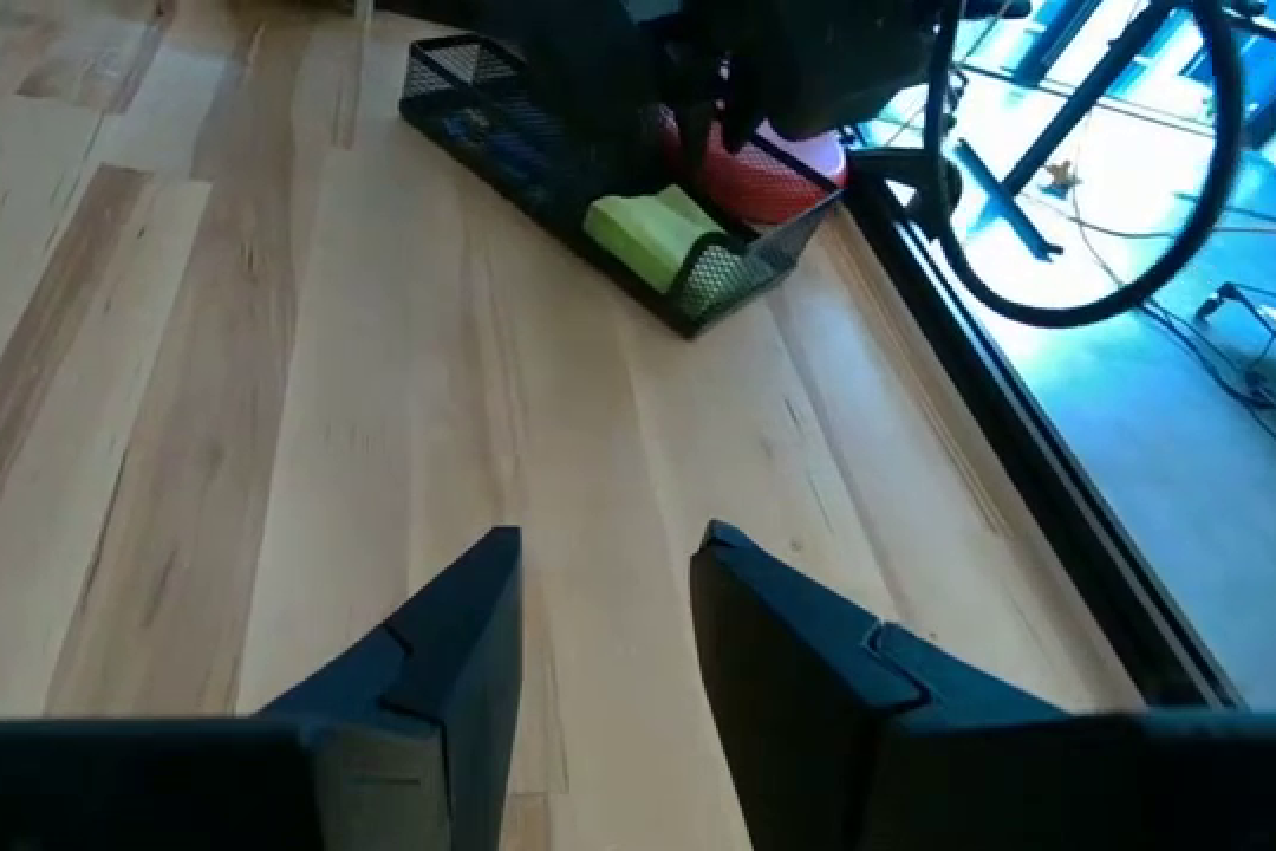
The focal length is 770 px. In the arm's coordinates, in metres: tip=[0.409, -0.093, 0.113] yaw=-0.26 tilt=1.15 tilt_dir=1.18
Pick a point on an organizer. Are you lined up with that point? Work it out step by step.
Organizer: pixel (511, 143)
Where the gripper would land, going straight down: (454, 825)
Error right in the image ≈ -0.006 m (measured parallel to the ground, though from here the point appears right of the landing spot)
Error up in the image ≈ 0.310 m
Image right, in the arm's axes = (cos(yaw), sin(yaw)) = (cos(-0.26), sin(-0.26)) = (0.966, -0.257)
Image up, in the arm's axes = (-sin(yaw), cos(yaw)) = (0.257, 0.966)
Move = error right × image right + error up × image up = -0.006 × (0.966, -0.257) + 0.310 × (0.257, 0.966) = (0.074, 0.301) m
Goal = tip + move = (0.409, -0.093) + (0.074, 0.301) = (0.483, 0.208) m
Distance to move = √(0.074² + 0.301²) = 0.310 m
Lined up (within 0.02 m)? 0.310 ≥ 0.02, so no
